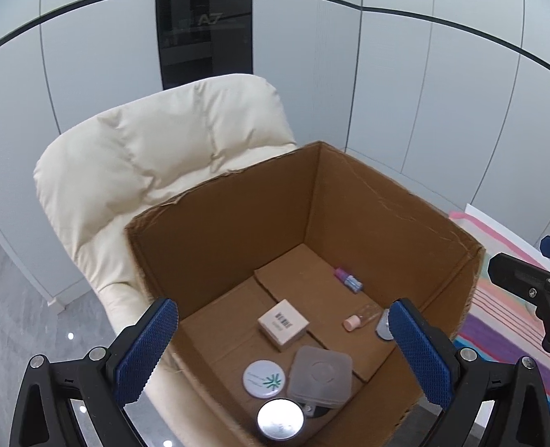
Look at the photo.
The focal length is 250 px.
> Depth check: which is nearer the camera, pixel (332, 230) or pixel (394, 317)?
The nearer one is pixel (394, 317).
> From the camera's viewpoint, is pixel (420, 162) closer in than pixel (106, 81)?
no
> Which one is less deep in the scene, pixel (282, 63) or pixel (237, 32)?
Looks like pixel (237, 32).
